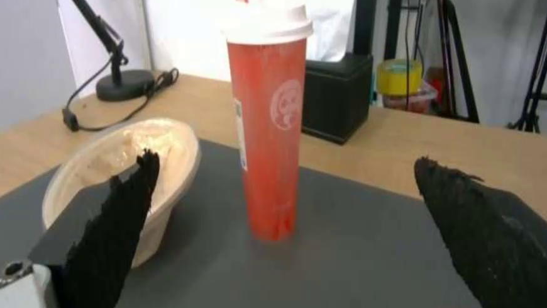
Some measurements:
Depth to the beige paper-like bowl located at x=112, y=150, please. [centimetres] Roughly 39.7 cm
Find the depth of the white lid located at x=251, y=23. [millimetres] Roughly 260 mm
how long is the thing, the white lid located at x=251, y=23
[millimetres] Roughly 78 mm
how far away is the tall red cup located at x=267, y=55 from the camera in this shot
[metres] Roughly 0.264 m
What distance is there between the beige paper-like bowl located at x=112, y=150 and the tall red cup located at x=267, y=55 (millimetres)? Roughly 247 mm
